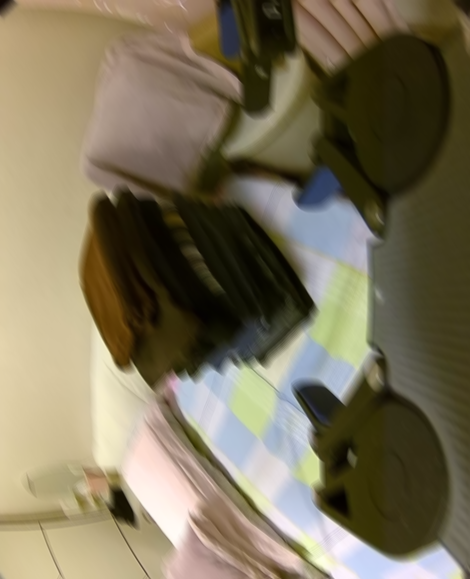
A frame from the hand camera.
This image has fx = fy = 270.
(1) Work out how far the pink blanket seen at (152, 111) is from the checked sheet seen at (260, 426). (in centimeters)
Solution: 88.2 cm
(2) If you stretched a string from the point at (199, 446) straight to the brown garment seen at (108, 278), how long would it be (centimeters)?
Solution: 79.5 cm
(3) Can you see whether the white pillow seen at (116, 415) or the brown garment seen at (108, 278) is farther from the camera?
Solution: The white pillow
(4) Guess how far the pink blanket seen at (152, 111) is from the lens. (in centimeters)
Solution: 54.8 cm
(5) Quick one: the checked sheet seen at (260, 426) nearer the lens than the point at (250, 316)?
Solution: No
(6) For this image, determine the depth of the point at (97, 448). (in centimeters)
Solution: 114.2 cm
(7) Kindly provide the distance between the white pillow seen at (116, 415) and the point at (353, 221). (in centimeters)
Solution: 111.4 cm
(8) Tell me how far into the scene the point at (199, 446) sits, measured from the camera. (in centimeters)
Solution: 88.9 cm
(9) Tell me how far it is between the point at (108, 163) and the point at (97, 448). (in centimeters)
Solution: 135.2 cm
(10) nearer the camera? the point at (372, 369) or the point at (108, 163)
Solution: The point at (372, 369)
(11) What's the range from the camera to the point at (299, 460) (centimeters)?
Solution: 56.8 cm
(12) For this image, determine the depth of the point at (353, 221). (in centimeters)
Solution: 46.7 cm
